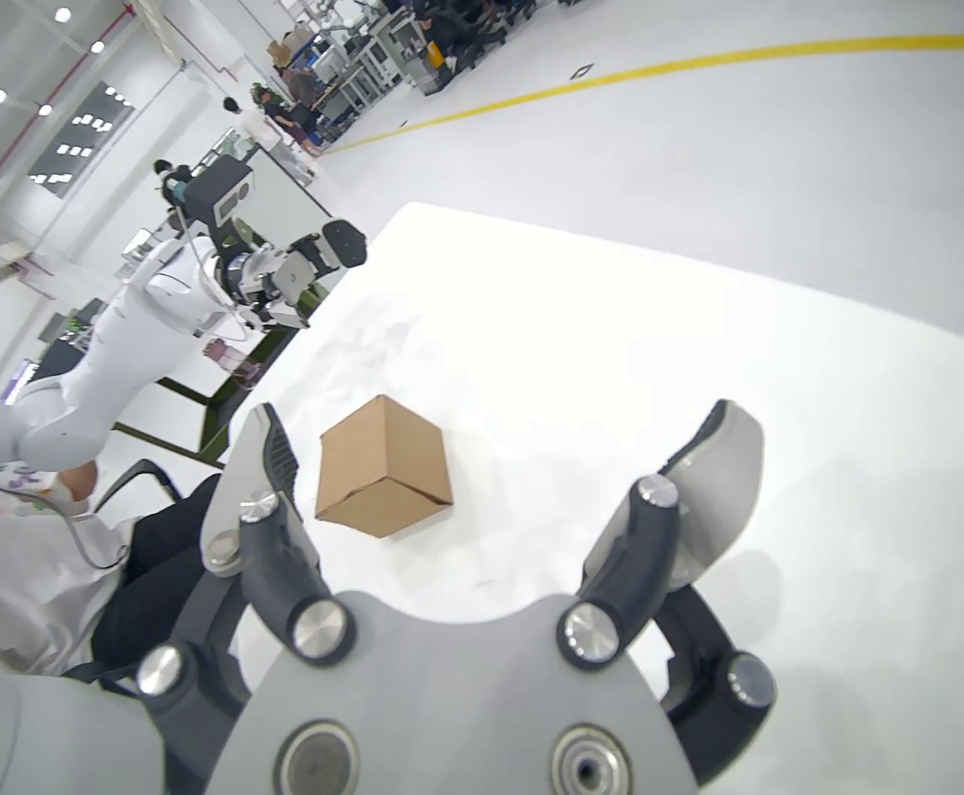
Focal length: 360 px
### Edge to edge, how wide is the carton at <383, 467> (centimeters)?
11.0 cm

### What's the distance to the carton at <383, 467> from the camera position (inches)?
10.5 in

